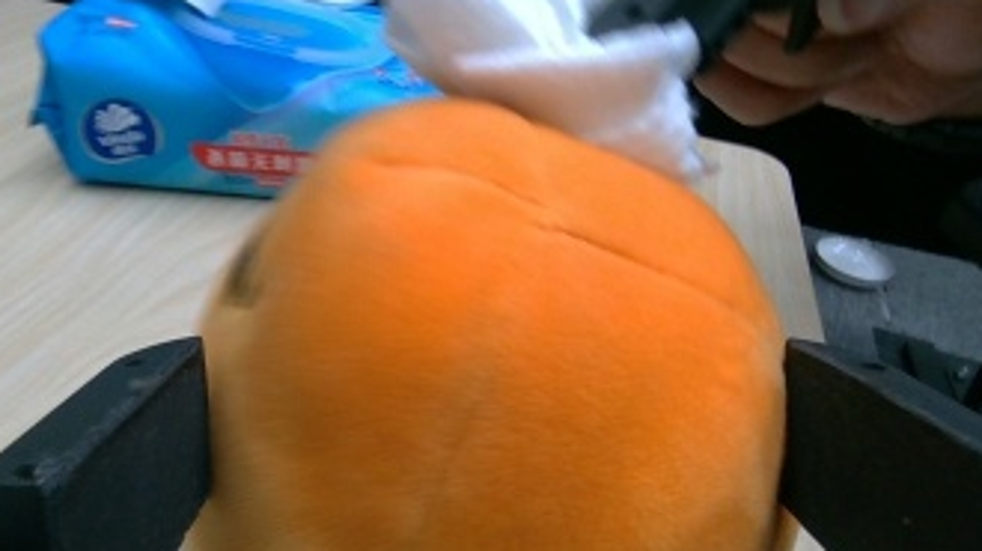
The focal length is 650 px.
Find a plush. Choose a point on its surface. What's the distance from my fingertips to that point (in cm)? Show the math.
Where the fingertips would meet: at (486, 367), depth ≈ 11.4 cm
Plush: at (489, 329), depth ≈ 8.6 cm
Forward = object depth - fingertip depth = 8.6 - 11.4 = -2.8 cm
Right of the fingertips ≈ -0.2 cm
Down from the fingertips ≈ -0.7 cm
Distance = √(forward² + right² + down²) = √((-2.8)² + (-0.2)² + (-0.7)²) = 2.9 cm
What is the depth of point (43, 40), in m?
0.27
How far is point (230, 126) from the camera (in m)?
0.28
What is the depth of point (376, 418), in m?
0.09
